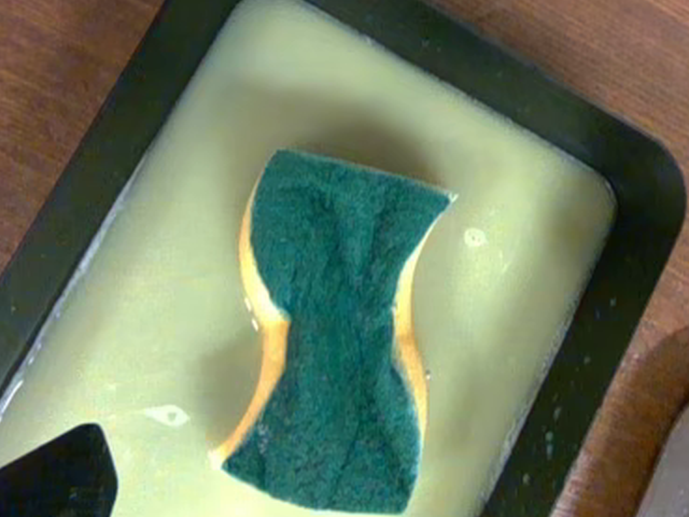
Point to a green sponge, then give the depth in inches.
(337,333), 8.1 inches
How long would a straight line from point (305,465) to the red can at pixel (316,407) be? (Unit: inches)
I don't see a red can.
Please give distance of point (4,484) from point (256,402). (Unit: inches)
approximately 5.2 inches
